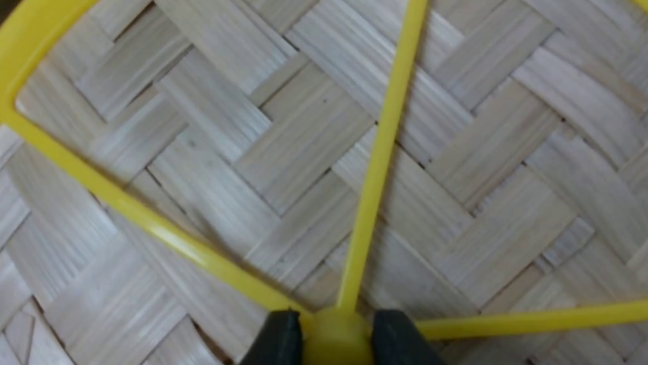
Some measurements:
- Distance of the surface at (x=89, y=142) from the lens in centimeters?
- 14.0 cm.
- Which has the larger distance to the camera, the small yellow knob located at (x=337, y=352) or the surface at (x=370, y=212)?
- The surface at (x=370, y=212).
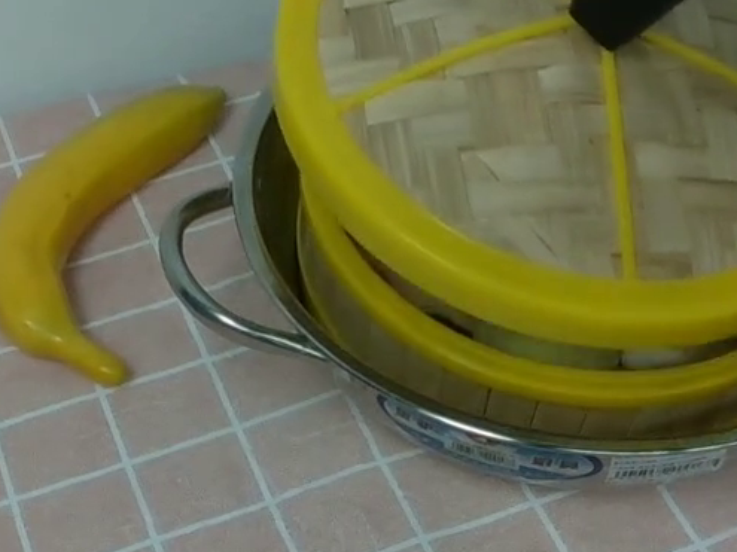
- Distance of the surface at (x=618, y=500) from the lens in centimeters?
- 51.7 cm.
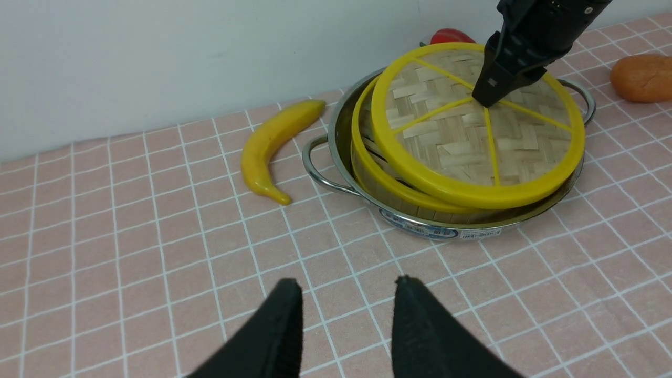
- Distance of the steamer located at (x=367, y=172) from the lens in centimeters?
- 50.1 cm.
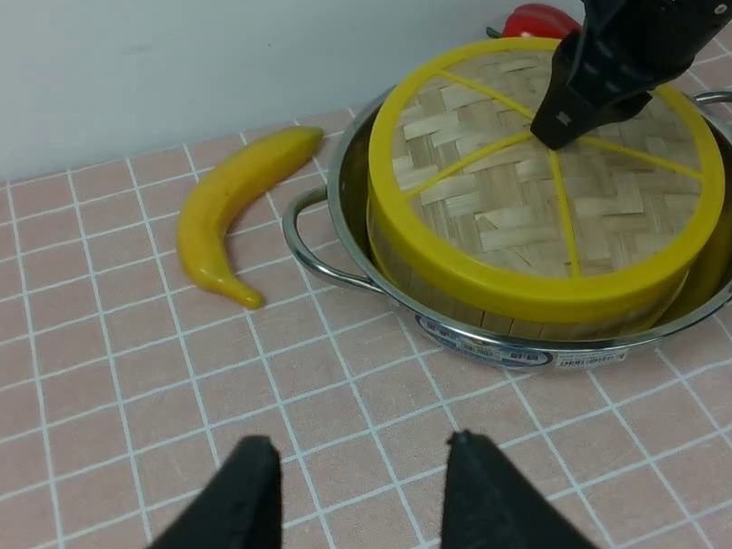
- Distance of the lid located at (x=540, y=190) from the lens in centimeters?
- 49.0 cm.
